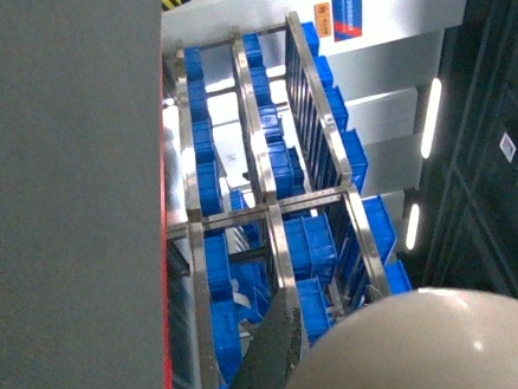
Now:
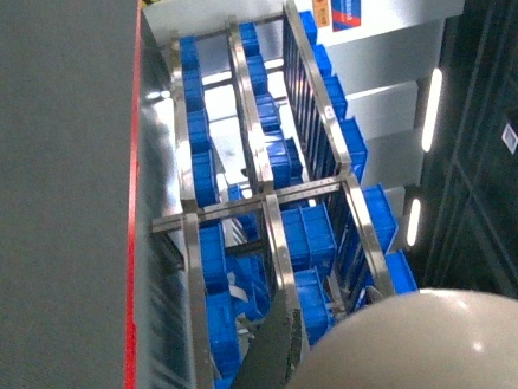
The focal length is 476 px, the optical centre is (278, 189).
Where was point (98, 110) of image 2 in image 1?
[137, 167]
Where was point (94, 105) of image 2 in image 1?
[134, 165]
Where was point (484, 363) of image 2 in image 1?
on the gripper
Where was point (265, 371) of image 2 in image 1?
on the gripper
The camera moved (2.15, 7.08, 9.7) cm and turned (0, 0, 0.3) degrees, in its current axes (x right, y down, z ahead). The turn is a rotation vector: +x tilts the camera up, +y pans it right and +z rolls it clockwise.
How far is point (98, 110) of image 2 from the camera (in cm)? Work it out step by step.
Match in image 1: (137, 167)
Lens distortion: small
Corrected for the turn = (137, 167) rotated by (0, 0, -0.3) degrees = (137, 168)
Disparity in y = 168 - 110 = 58 px
Pixels from centre = 168 - 189 = -21 px
Depth = (focal length × move down - pixels from centre × move ahead) / disparity = (476 × 7.08 - (-21) × 9.7) / 58 = (3370.08 - (-203.7)) / 58 = 3573.78 / 58 = 61.6 cm
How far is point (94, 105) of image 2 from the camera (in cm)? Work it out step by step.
Match in image 1: (134, 165)
Lens distortion: small
Corrected for the turn = (134, 165) rotated by (0, 0, -0.3) degrees = (134, 166)
Disparity in y = 166 - 105 = 61 px
Pixels from centre = 166 - 189 = -23 px
Depth = (focal length × move down - pixels from centre × move ahead) / disparity = (476 × 7.08 - (-23) × 9.7) / 61 = (3370.08 - (-223.1)) / 61 = 3593.18 / 61 = 58.9 cm
